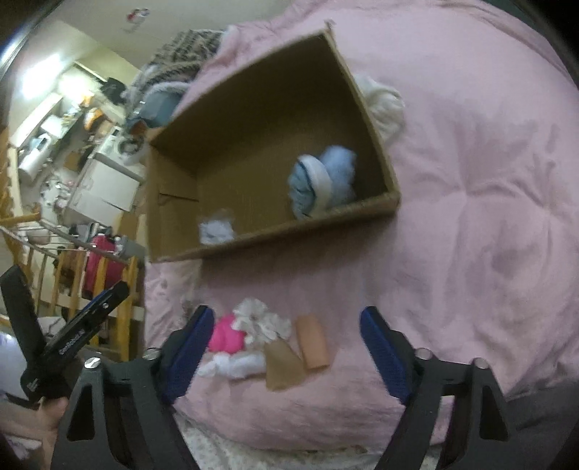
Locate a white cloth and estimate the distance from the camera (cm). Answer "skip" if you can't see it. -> (384, 103), 21 cm
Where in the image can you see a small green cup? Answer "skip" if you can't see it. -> skip
